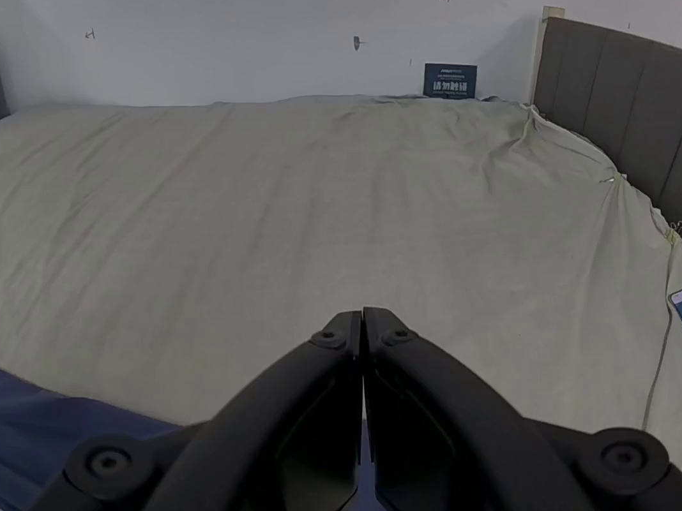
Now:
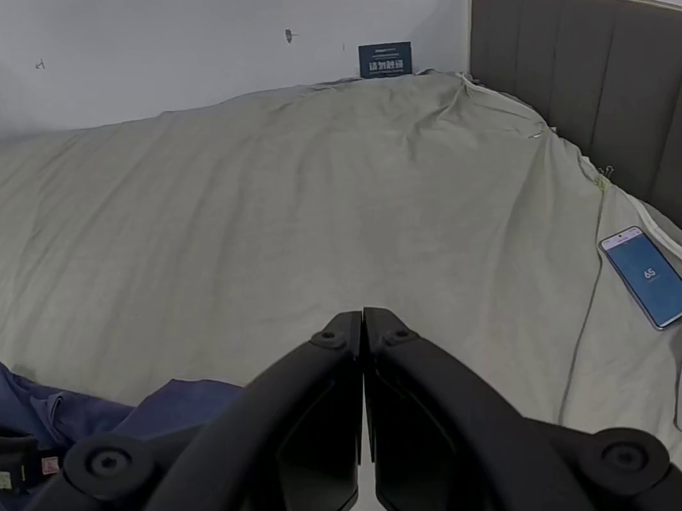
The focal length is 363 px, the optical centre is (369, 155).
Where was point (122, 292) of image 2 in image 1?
[176, 298]
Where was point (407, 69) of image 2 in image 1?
[471, 93]
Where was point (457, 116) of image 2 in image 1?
[528, 150]
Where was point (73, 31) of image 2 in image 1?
[131, 5]
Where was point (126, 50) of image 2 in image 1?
[184, 33]
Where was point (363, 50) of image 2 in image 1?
[430, 68]
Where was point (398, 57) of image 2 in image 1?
[462, 79]
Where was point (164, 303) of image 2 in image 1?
[227, 318]
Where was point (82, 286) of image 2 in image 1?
[127, 284]
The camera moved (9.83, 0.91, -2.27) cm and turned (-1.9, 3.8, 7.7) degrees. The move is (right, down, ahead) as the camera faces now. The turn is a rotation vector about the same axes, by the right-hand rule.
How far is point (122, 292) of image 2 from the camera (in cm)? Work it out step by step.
In image 1: (176, 298)
Lens distortion: too large to triangulate
Estimated depth ≈ 39.9 cm
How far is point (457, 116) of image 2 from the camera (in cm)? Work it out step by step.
In image 1: (528, 150)
Lens distortion: too large to triangulate
Estimated depth ≈ 79.7 cm
